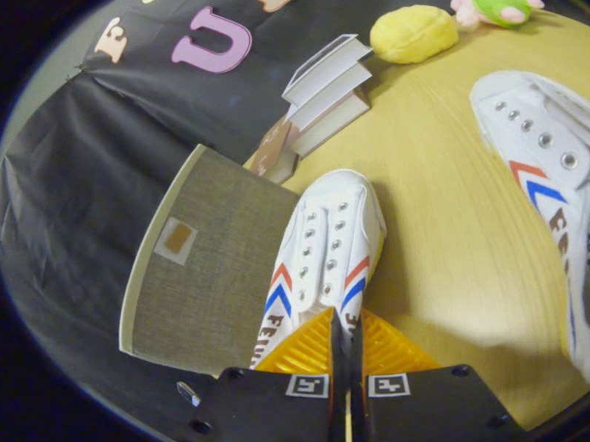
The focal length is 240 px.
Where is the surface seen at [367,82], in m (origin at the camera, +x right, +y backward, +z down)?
(0.132, -0.403, -0.328)

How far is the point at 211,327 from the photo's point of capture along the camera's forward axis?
0.655 feet

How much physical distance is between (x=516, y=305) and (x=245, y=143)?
114.2 centimetres

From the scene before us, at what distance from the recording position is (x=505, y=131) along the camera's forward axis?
0.300ft

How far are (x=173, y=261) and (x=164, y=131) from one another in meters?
1.039

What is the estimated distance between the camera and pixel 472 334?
102 millimetres

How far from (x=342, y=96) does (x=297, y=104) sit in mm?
79

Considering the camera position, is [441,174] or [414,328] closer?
[414,328]

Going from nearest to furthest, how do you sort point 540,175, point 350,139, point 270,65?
point 540,175, point 350,139, point 270,65

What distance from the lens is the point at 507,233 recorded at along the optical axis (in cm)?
11.0

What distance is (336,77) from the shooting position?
31.4 cm

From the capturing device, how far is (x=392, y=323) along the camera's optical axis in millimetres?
154

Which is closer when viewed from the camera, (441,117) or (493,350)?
(493,350)

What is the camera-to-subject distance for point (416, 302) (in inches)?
5.78

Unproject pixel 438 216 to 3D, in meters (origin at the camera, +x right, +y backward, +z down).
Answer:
(0.110, -0.163, -0.004)

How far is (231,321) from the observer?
21.5cm

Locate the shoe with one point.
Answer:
(329, 244)

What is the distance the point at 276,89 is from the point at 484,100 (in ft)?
2.901
